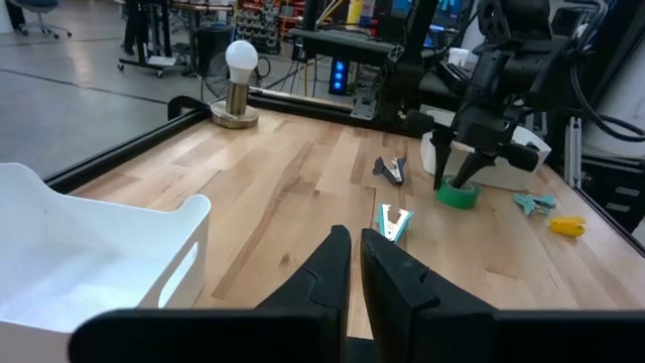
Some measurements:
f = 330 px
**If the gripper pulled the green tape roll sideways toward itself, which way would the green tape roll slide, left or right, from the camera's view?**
Left.

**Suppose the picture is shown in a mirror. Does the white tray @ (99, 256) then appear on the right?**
Yes.

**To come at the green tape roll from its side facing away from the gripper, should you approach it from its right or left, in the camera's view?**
Right.

